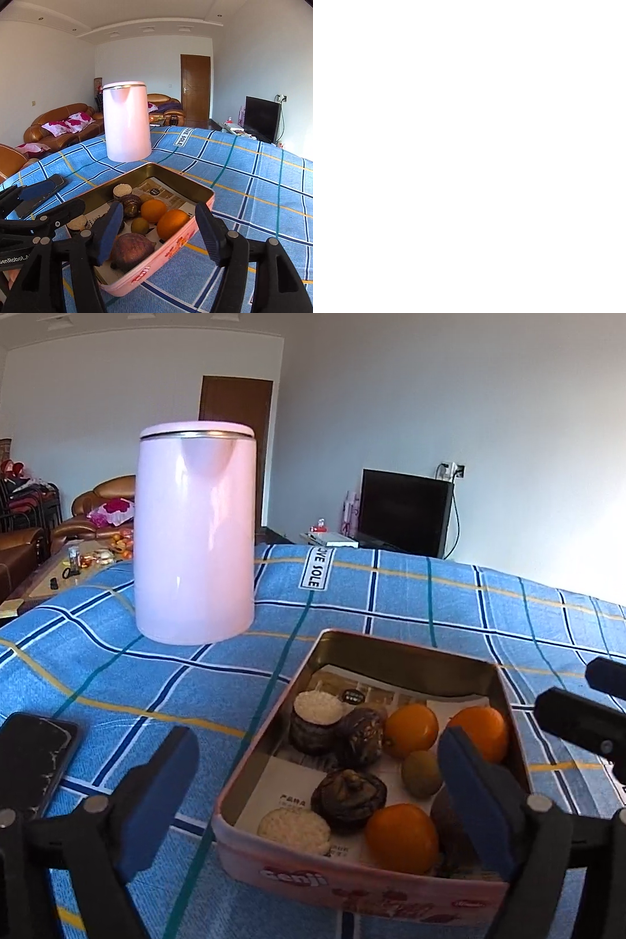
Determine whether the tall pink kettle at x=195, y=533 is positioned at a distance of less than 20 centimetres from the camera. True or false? false
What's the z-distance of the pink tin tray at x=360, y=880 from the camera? approximately 10.9 centimetres
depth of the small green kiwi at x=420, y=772 approximately 18.8 centimetres
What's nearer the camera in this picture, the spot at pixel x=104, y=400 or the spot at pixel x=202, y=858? the spot at pixel x=202, y=858
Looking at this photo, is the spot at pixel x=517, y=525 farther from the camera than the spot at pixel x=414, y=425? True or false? false
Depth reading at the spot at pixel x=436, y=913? approximately 11.0 centimetres
